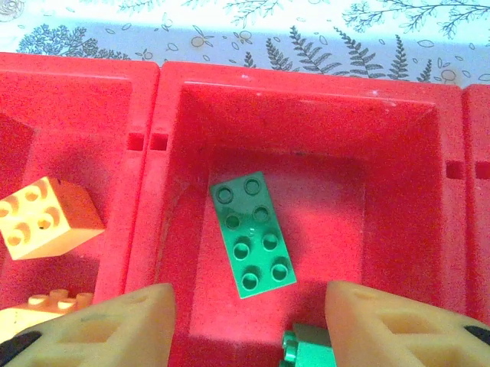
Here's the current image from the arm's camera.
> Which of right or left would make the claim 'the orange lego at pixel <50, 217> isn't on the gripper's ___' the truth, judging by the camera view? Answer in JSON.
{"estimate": "right"}
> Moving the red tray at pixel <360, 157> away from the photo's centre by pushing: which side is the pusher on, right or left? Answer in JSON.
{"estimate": "left"}
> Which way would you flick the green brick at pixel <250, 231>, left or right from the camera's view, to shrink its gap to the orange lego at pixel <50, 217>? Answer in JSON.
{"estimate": "left"}
